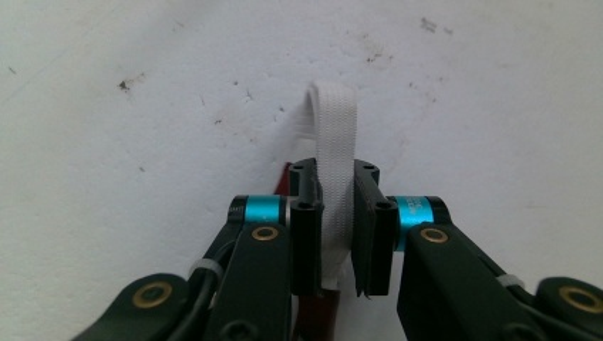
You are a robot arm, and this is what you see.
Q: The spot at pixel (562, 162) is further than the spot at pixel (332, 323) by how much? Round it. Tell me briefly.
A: Looks like 3 cm.
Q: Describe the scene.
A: A black gripper with turquoise-blue parts holds a looped piece of white fabric between its jaws. Something dark red is partly visible behind the jaws. The background is a pale surface with scattered dark specks and smudges.
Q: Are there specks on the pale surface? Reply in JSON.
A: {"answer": "yes"}
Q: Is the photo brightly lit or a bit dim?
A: The photo is a bit dim, with soft, even lighting.
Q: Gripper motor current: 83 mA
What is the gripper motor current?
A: 83 mA
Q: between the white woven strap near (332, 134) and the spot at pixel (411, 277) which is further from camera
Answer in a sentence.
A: That would be the white woven strap near (332, 134).
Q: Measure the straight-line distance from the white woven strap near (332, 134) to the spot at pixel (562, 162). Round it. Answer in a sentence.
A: I'd say 10 cm.
